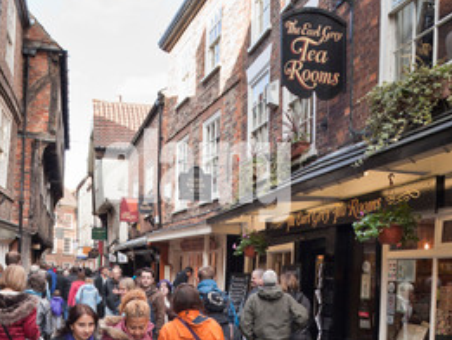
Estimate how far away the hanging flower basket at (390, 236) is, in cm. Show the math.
Edge pixels: (378, 235), (403, 235)
Physical size ≈ 24.3 cm
Apparent size = 403 − 378 = 25 px
Focal length ≈ 550 px
Distance from the camera = focal length × physical size ÷ apparent size = 550 × 24.3 ÷ 25 = 534.6 cm
